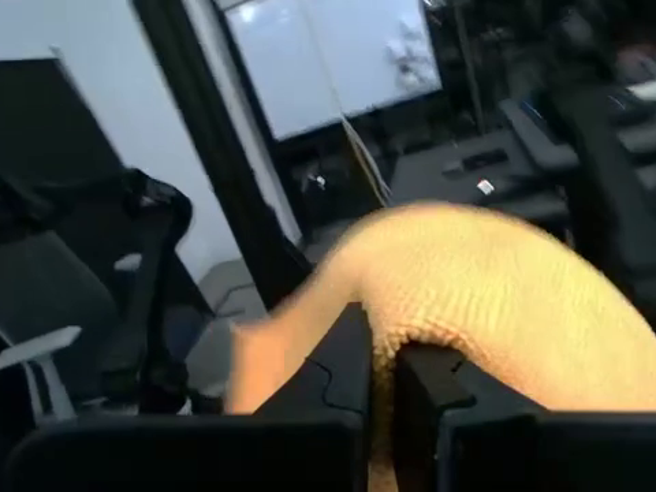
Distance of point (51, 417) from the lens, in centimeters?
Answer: 155.6cm
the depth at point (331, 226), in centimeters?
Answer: 350.5cm
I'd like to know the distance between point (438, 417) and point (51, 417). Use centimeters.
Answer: 188.3cm
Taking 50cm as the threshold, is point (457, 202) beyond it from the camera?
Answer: yes
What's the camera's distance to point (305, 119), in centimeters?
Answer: 321.2cm
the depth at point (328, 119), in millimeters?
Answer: 3178mm
